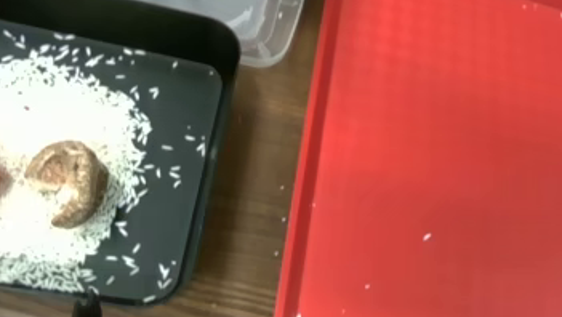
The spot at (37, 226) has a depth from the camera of 0.317 meters.
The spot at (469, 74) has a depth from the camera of 0.406 meters.
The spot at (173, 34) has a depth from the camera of 0.358 meters.
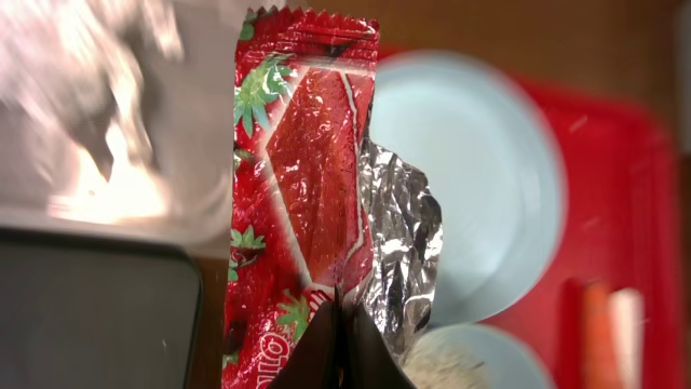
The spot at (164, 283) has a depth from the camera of 0.210 meters.
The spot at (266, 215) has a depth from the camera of 0.107 meters.
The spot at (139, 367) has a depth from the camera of 0.201 meters.
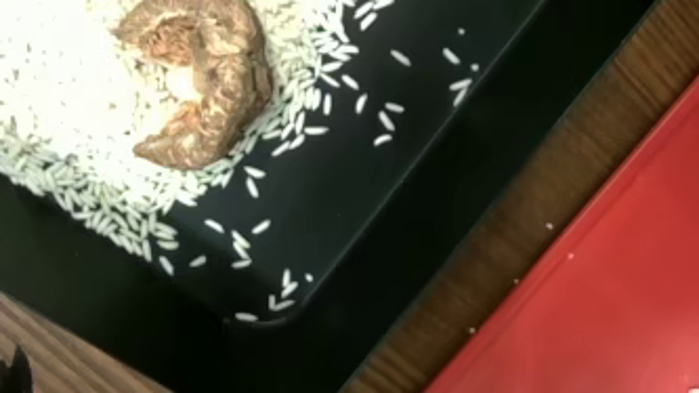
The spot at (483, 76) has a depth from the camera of 0.209 meters.
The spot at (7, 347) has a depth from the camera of 0.216 meters.
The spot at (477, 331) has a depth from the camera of 0.237 meters.
